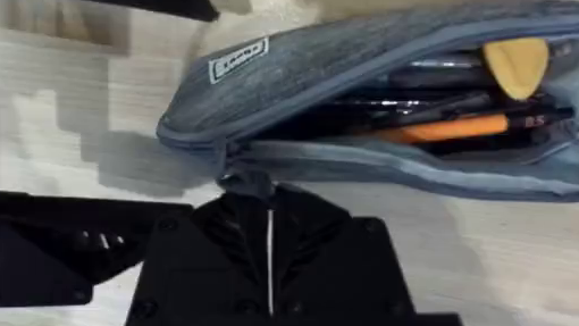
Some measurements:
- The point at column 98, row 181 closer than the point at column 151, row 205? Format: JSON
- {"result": false}
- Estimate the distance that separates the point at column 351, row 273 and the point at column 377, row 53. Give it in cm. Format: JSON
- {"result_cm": 8.7}
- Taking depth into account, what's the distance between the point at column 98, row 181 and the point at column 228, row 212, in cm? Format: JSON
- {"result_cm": 17.1}
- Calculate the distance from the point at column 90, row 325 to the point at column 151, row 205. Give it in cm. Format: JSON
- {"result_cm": 19.8}
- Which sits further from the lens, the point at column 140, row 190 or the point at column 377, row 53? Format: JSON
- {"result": "point at column 140, row 190"}
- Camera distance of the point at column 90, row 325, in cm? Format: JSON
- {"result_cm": 34.2}
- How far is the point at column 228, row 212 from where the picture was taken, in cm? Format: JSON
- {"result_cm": 17.3}
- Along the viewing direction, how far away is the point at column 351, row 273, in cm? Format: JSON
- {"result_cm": 14.8}
